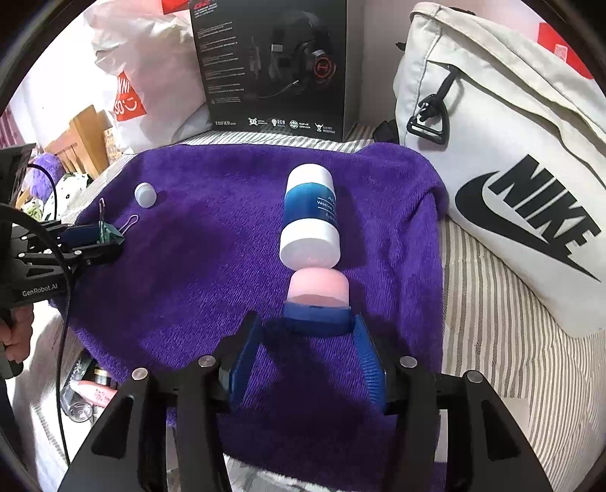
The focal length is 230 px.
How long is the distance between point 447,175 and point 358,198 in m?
0.076

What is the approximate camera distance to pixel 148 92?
202 mm

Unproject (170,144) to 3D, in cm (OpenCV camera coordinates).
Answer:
(-22.9, -18.7, 30.5)

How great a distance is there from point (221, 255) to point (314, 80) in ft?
0.711

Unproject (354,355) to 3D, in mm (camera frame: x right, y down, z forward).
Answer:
(25, 53, 117)

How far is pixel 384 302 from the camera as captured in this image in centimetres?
13.4

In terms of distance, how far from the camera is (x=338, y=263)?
153 mm

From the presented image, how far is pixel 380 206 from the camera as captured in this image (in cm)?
17.3

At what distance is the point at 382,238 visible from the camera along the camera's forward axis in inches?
6.35

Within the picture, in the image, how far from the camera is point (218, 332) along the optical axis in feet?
0.419

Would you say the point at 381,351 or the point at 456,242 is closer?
the point at 381,351

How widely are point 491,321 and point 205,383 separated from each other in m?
0.176

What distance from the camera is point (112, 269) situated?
157 millimetres

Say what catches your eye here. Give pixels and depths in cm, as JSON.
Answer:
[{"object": "pink-blue tube", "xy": [317, 291], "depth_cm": 12.1}]

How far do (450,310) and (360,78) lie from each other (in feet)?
0.997

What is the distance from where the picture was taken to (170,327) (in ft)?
0.421

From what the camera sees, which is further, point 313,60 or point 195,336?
point 313,60

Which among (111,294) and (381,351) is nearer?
(381,351)
